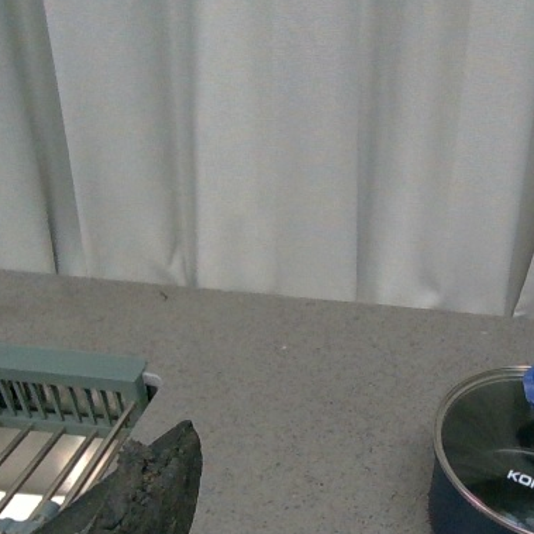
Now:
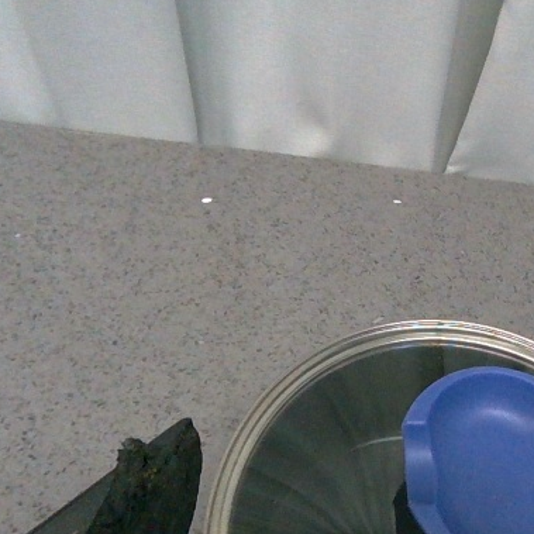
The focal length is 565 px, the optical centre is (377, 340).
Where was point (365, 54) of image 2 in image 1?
[464, 248]
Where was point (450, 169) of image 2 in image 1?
[515, 314]
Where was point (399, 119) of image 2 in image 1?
[483, 283]
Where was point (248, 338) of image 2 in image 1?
[407, 402]
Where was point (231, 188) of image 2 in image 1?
[382, 325]
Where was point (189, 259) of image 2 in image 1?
[364, 362]
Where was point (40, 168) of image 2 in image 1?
[268, 316]
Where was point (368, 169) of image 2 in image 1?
[463, 315]
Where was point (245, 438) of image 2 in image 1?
[443, 408]
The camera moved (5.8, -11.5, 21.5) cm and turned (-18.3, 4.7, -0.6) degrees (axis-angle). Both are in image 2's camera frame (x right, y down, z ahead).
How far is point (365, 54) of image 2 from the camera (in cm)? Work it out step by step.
In image 1: (464, 248)
Lens distortion: small
Without the rotation = (464, 248) rotated by (18.3, -4.7, 0.6) degrees = (426, 48)
Disparity in x = 426 − 365 = 61 px
Pixels from centre = 426 − 377 = 49 px
Depth = (focal length × move right − pixels from centre × move ahead) / disparity = (565 × 5.8 − 49 × 21.5) / 61 = (3277 − 1053.5) / 61 = 2223.5 / 61 = 36.5 cm
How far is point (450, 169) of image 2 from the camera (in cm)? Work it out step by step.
In image 1: (515, 314)
Lens distortion: small
Without the rotation = (515, 314) rotated by (18.3, -4.7, 0.6) degrees = (475, 127)
Disparity in y = 127 − 169 = -42 px
Pixels from centre = 127 − 340 = -213 px
Depth = (focal length × move down − pixels from centre × move ahead) / disparity = (565 × (-11.5) − (-213) × 21.5) / (-42) = (-6497.5 − (-4579.5)) / (-42) = -1918 / (-42) = 45.7 cm
